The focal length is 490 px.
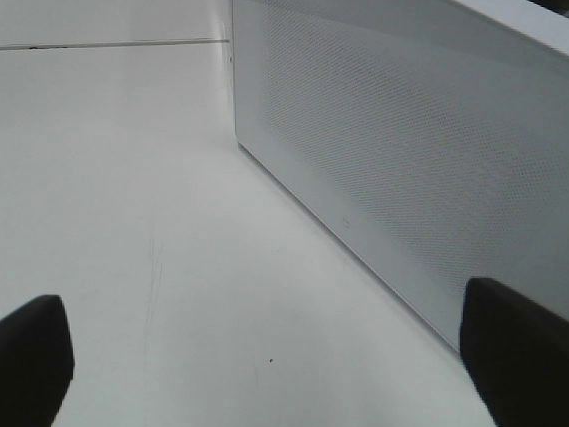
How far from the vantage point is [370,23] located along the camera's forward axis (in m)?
0.30

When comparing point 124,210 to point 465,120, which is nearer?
point 465,120

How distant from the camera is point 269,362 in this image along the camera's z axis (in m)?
0.37

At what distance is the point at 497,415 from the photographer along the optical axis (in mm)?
111

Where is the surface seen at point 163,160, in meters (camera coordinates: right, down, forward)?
(-0.126, -0.055, 0.510)

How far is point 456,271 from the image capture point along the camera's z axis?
13.22 inches

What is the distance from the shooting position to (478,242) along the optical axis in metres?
0.31

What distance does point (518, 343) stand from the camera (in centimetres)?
10.1

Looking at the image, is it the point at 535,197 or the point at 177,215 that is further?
the point at 177,215

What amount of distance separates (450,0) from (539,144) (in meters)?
0.08

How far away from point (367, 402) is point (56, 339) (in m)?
0.28

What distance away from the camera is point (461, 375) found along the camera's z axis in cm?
36.9

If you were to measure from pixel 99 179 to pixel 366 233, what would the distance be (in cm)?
27.0

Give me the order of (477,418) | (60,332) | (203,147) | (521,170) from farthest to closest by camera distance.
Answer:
(203,147) → (477,418) → (521,170) → (60,332)

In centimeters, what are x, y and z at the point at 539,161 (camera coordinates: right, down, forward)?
(12.6, -2.6, 24.9)

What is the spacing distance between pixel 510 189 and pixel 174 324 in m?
0.26

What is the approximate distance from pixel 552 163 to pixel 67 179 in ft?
1.39

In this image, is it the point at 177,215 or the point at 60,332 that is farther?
the point at 177,215

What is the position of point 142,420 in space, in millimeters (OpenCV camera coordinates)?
(-96, 140, 337)

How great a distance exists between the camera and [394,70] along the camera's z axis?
0.30 m

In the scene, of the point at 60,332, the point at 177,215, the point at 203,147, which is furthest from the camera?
the point at 203,147

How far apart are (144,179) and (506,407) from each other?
17.10 inches

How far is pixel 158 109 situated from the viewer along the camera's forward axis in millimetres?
568
